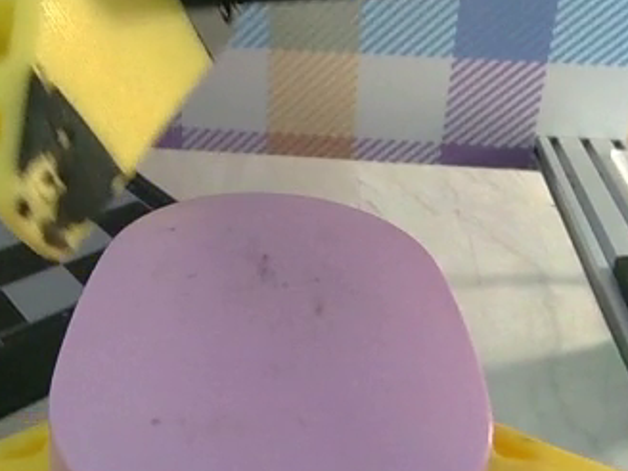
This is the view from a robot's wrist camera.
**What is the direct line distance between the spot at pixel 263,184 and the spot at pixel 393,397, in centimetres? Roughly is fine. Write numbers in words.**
fifty-nine centimetres

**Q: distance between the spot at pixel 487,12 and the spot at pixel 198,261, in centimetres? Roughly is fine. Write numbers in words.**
sixty-seven centimetres

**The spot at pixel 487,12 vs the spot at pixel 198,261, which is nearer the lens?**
the spot at pixel 198,261

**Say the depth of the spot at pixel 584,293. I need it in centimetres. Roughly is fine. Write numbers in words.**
fifty-three centimetres

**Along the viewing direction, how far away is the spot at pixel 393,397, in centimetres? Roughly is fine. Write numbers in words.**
six centimetres

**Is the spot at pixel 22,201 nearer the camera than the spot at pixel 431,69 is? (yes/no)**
yes

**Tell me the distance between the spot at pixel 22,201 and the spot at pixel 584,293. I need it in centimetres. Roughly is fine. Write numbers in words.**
forty-nine centimetres

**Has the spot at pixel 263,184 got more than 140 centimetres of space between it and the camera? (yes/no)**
no

